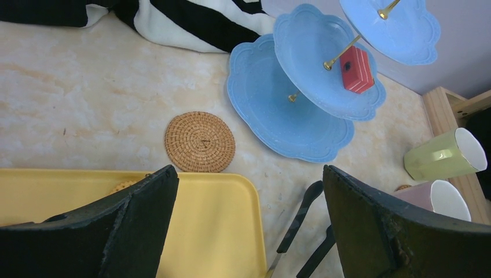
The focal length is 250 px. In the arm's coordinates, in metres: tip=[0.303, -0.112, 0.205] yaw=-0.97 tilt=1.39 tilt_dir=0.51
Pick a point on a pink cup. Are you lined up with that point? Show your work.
Pink cup: at (445, 200)
Spot straight below the gripper: (184, 222)
Offset right in the picture ≈ 0.369 m
Offset up in the picture ≈ 0.043 m
Picture right, in the arm's axes = (cos(yaw), sin(yaw)) = (cos(-0.97), sin(-0.97)) = (0.565, -0.825)
Picture up, in the arm's axes = (-sin(yaw), cos(yaw)) = (0.825, 0.565)
Move = offset right * picture right + offset up * picture up = 0.369 * (0.565, -0.825) + 0.043 * (0.825, 0.565) = (0.244, -0.280) m
Goal = tip + move = (0.303, -0.112) + (0.244, -0.280) = (0.547, -0.392) m
Distance to move = sqrt(0.244^2 + (-0.280)^2) = 0.371 m
Lined up (within 0.02 m)? 0.371 >= 0.02, so no
